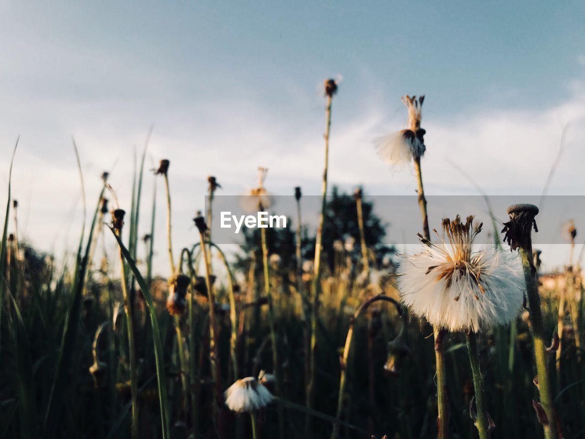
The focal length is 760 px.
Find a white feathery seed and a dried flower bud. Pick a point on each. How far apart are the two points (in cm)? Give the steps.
White feathery seed: at (461, 281), depth: about 25.9 cm
Dried flower bud: at (520, 225), depth: about 24.2 cm
Offset in the image plane: about 2.4 cm
Depth offset = 25.9 - 24.2 = 1.7 cm
Straight-line distance = sqrt(offset in the image plane^2 + depth offset^2) = sqrt(2.4^2 + 1.7^2) = 2.9 cm
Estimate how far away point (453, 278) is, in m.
0.261
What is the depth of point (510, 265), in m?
0.263
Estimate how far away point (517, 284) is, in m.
0.258
